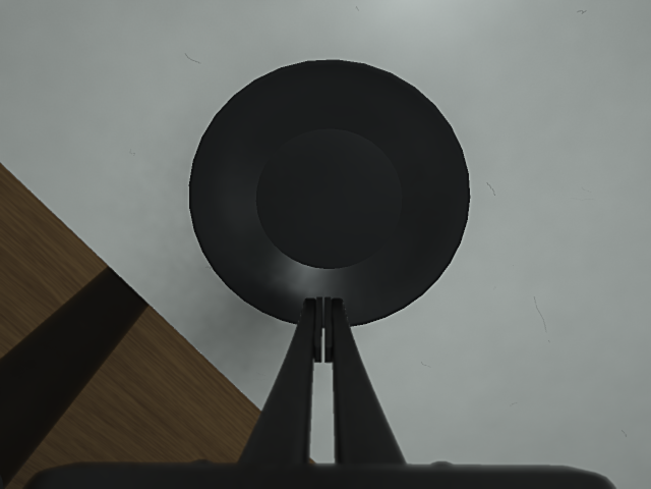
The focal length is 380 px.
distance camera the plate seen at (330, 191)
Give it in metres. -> 0.235
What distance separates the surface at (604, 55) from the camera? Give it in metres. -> 0.206
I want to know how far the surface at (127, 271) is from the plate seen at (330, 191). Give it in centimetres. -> 15.4
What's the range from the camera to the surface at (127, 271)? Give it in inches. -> 10.4
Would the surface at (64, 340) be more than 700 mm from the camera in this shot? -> no
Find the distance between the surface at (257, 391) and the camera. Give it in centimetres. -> 30.9
